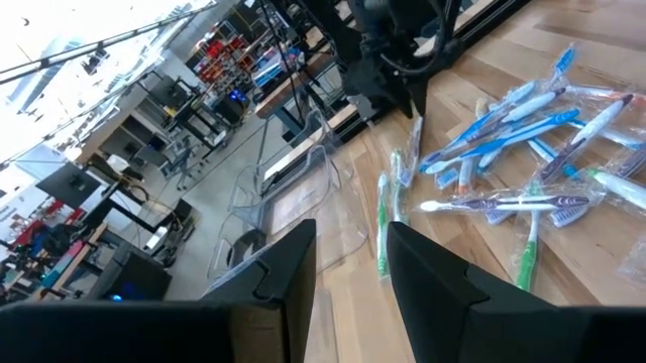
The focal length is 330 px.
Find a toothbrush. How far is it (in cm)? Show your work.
Pixel: (521, 203)
Edges: (420, 206), (588, 201)
Size in pixels = sqrt((588 - 420)^2 + (206 - 201)^2) = 168 px
Physical size: about 18.1 cm
Depth = focal length * physical size / size in pixels = 330 * 18.1 / 168 = 35.6 cm
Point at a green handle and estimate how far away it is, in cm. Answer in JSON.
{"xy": [528, 260], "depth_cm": 30.8}
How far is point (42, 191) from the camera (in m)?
3.461
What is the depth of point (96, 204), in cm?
386.6
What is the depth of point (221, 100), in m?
5.973
